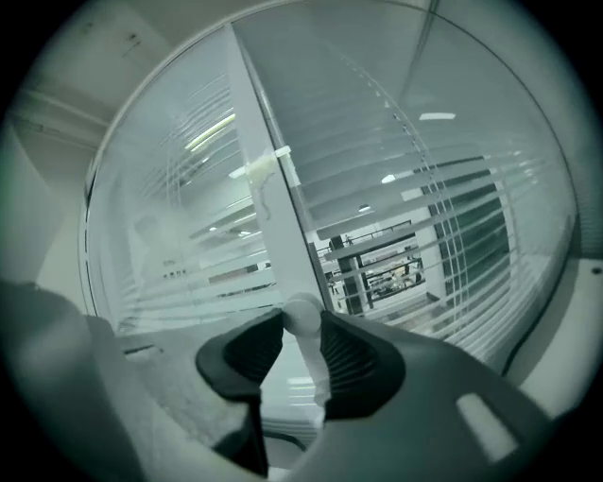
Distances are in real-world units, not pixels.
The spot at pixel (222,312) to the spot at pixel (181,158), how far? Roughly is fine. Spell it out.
twenty-five centimetres

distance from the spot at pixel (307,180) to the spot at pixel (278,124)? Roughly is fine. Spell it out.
eight centimetres

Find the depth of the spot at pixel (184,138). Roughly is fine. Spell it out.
eighteen centimetres

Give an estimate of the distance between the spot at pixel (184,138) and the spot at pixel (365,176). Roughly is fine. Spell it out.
thirty centimetres

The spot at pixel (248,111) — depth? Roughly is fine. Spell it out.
thirteen centimetres

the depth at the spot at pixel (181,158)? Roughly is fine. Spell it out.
eighteen centimetres

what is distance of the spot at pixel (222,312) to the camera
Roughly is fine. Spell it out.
sixteen centimetres

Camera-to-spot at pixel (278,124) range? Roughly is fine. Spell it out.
fourteen centimetres

